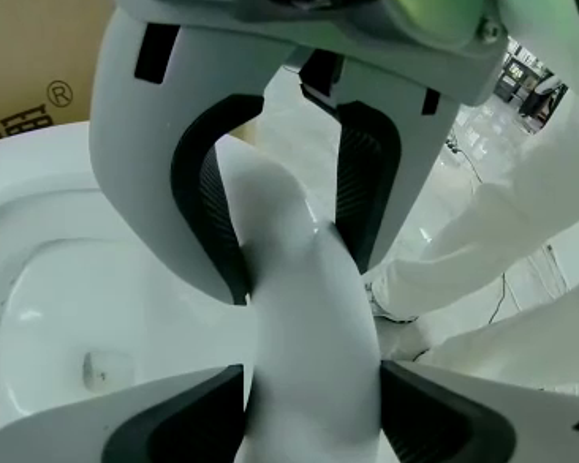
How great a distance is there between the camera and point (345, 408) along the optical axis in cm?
5.8

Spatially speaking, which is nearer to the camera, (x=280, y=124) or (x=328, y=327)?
(x=328, y=327)

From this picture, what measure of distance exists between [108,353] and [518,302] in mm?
1169

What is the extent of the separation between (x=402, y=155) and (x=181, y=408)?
0.393ft

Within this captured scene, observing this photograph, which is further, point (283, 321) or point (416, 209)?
point (416, 209)

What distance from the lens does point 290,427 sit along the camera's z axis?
57mm

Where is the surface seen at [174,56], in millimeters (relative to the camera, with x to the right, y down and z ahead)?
(-33, -50, 57)

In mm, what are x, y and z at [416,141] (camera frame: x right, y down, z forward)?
(57, -42, 97)

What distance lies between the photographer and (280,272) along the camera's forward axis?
0.087 m

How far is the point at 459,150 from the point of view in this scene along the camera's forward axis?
1150mm

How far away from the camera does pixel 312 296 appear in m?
0.078

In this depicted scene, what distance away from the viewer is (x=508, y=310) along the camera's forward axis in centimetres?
60.9

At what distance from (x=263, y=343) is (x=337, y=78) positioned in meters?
0.099

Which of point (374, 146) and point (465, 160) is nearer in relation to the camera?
point (374, 146)

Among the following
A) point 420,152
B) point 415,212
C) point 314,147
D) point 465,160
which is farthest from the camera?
point 465,160

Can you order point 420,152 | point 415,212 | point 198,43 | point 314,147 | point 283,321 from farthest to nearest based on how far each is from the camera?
point 314,147, point 415,212, point 420,152, point 283,321, point 198,43

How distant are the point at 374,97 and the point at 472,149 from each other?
1.646 meters

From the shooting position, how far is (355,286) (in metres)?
0.082

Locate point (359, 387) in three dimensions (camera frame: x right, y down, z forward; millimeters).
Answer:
(21, 47, 62)

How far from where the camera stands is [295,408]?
0.060 metres

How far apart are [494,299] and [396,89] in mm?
902

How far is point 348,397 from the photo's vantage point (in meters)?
0.060
